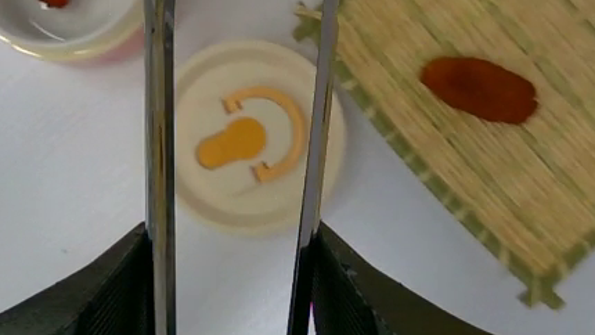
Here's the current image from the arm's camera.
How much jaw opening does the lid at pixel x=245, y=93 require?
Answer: Around 0.077 metres across.
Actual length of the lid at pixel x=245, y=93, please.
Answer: Roughly 0.111 metres.
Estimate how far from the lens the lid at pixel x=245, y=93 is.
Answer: I'd say 0.318 metres.
